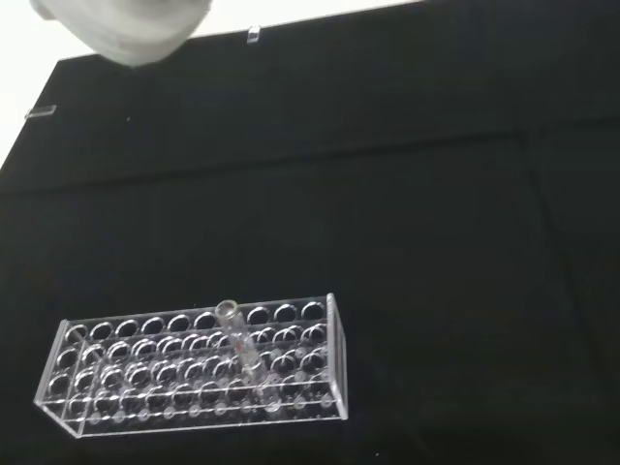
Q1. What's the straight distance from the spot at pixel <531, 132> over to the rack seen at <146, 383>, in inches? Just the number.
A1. 19.9

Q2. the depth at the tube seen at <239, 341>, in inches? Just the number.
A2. 17.4

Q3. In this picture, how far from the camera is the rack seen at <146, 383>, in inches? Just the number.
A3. 19.9

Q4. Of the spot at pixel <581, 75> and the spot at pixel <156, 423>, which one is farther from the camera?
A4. spot at pixel <581, 75>

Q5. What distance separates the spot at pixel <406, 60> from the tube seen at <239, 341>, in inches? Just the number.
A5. 21.5

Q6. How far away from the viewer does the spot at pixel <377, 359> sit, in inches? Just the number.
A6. 21.1

